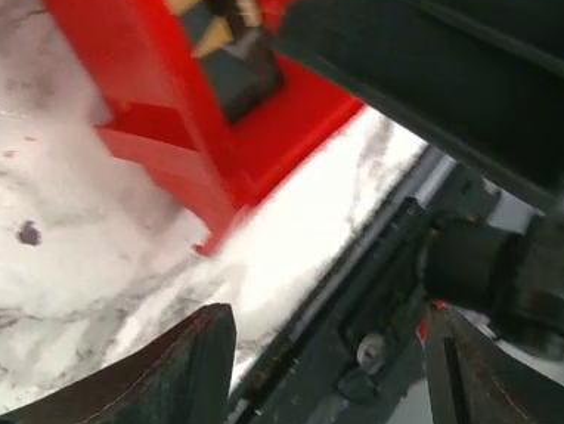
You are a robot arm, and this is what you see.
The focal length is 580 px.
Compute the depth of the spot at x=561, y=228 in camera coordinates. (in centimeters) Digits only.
32.4
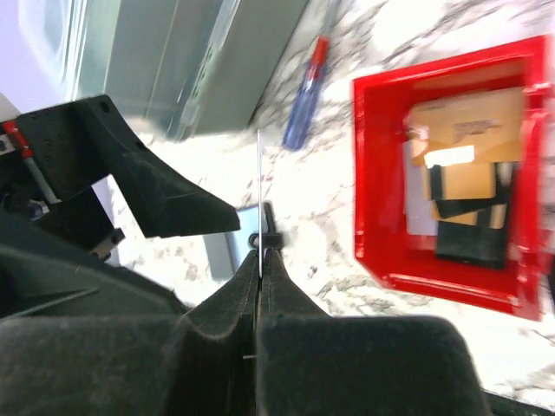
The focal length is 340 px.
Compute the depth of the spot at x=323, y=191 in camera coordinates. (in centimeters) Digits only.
38.4
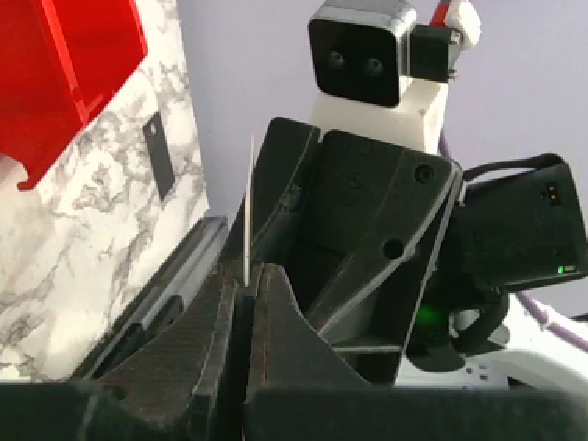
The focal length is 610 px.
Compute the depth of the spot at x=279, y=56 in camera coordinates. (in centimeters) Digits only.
76.6
